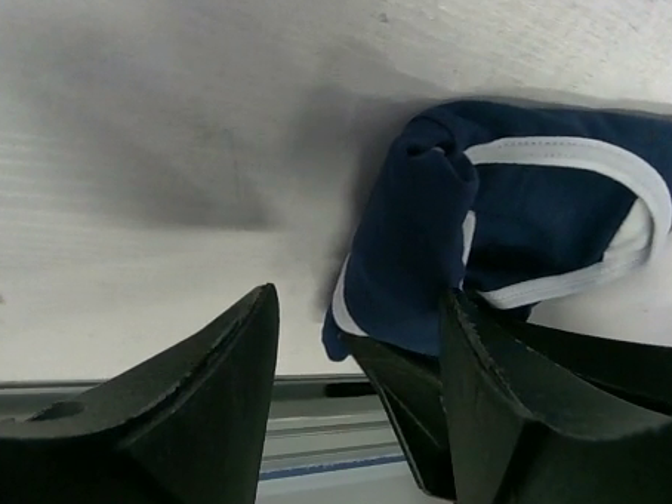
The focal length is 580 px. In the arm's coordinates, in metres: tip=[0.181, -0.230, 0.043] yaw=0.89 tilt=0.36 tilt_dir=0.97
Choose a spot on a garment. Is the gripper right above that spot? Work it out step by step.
Garment: at (517, 206)
Where the gripper would land: (327, 212)
Offset right in the image ~ 0.061 m
Offset up in the image ~ -0.013 m
Image right, in the arm's axes = (cos(yaw), sin(yaw)) = (cos(0.89), sin(0.89)) = (0.629, 0.777)
Image up, in the arm's axes = (-sin(yaw), cos(yaw)) = (-0.777, 0.629)
Move = offset right * image right + offset up * image up = 0.061 * (0.629, 0.777) + (-0.013) * (-0.777, 0.629) = (0.048, 0.039) m
New position = tip + move = (0.181, -0.230) + (0.048, 0.039) = (0.229, -0.191) m
Length of the move = sqrt(0.048**2 + 0.039**2) = 0.062 m
Lined up (within 0.02 m)? 0.062 >= 0.02, so no
